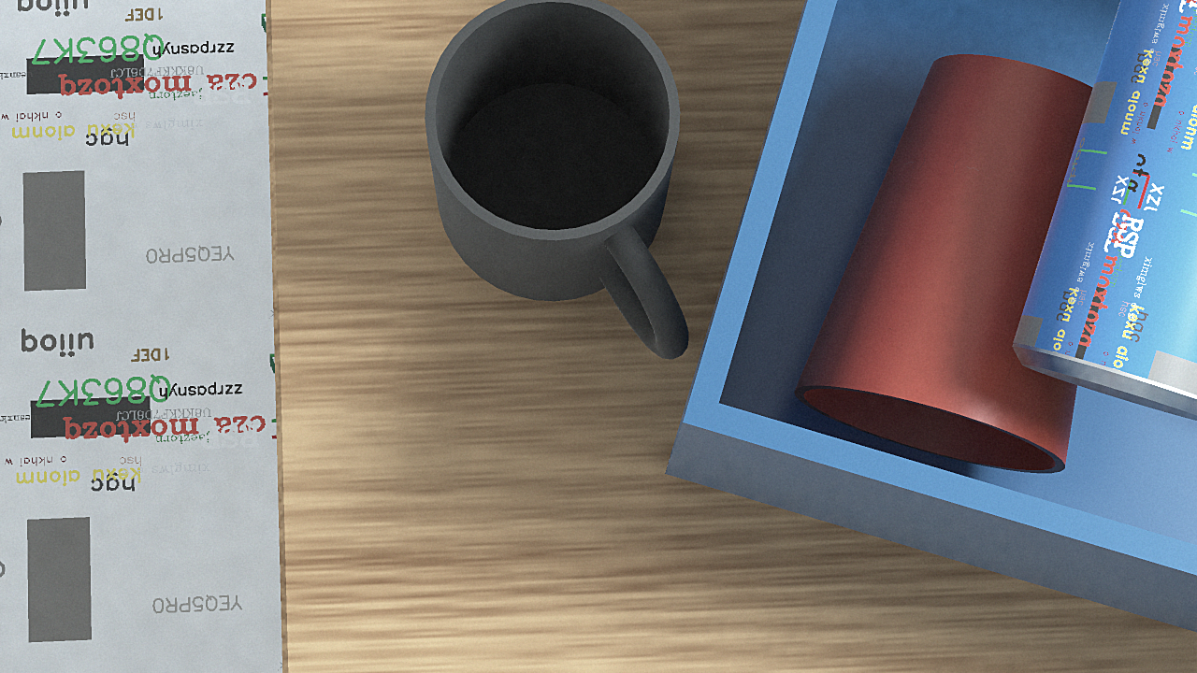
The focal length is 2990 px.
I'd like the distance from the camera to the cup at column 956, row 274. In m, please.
0.870
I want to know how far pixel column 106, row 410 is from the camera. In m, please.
1.672
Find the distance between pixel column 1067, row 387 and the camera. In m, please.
0.881
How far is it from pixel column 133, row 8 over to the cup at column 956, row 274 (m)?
0.934
